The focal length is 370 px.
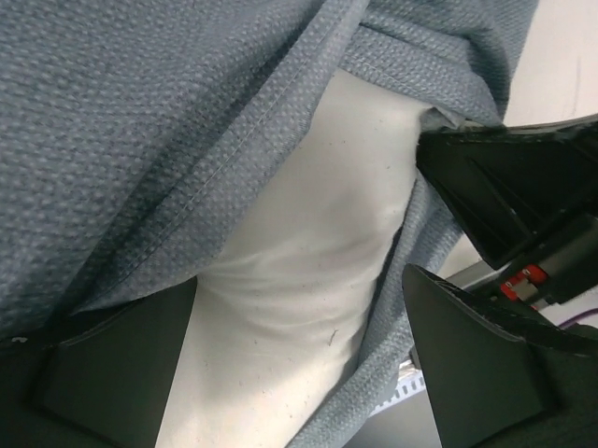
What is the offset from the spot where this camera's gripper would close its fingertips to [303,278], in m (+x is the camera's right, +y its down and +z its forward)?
(0.003, 0.005, 0.015)

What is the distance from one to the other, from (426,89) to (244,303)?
0.123 metres

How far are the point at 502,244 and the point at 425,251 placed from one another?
37mm

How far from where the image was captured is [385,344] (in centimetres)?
18.2

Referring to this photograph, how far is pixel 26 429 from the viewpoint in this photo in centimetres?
6.3

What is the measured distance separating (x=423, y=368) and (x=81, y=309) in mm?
109

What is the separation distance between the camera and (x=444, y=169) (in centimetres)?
18.4

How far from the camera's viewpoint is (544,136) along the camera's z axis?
0.150 meters

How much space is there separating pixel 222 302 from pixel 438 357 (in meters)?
0.091

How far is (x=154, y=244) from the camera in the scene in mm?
103

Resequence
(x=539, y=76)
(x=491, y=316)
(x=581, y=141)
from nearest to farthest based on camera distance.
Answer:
(x=491, y=316) → (x=581, y=141) → (x=539, y=76)

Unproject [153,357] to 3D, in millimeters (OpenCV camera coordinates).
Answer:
(-45, 38, 110)

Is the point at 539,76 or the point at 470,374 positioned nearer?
the point at 470,374

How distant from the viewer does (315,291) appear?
0.544 ft

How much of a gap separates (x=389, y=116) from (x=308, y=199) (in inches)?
2.01

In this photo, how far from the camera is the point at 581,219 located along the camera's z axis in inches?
5.68

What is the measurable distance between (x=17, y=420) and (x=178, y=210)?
0.059 metres

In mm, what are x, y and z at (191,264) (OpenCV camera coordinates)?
(-33, 10, 109)

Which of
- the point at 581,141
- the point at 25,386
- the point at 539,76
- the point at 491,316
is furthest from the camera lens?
the point at 539,76

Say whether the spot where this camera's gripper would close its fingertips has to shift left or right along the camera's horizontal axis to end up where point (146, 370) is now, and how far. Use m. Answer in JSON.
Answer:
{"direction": "left", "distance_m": 0.043}

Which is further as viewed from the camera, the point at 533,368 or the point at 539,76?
the point at 539,76

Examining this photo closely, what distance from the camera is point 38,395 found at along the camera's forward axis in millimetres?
63

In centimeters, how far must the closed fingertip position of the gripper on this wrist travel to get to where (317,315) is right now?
3.2

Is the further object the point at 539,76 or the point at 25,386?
the point at 539,76

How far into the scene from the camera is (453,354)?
0.333ft

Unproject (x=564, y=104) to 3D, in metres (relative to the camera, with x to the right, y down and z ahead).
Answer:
(0.226, -0.108, 0.311)

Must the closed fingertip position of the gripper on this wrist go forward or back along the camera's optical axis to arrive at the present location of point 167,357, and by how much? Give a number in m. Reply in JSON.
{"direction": "back", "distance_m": 0.028}
